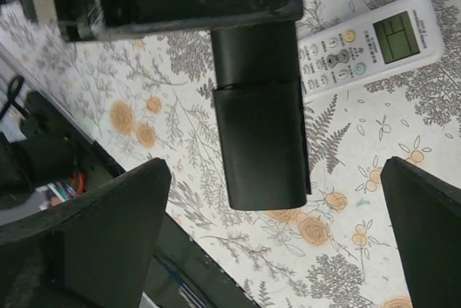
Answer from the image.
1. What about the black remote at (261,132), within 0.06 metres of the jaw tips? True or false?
true
